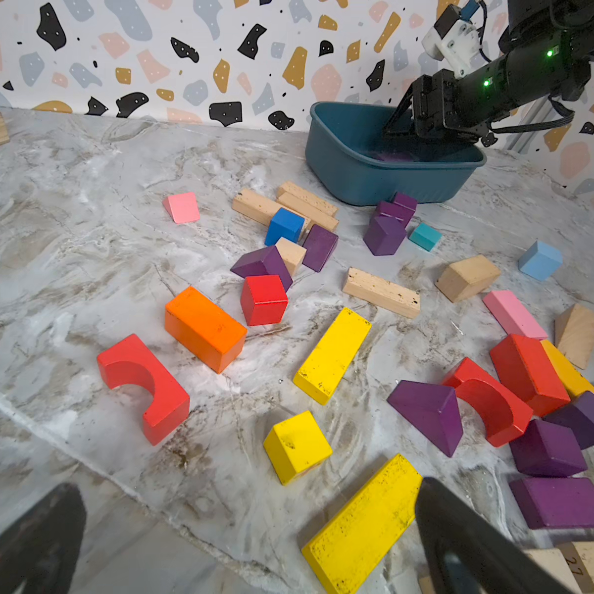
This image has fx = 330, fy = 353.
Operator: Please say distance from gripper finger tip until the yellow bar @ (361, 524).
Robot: 5.1 inches
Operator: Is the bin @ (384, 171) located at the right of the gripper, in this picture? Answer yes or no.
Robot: yes
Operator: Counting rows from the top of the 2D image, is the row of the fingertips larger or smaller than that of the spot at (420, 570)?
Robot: smaller
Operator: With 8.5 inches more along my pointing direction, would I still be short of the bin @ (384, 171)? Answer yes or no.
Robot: yes
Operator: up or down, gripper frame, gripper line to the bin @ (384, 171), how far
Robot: up by 1.7 inches
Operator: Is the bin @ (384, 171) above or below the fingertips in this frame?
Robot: above
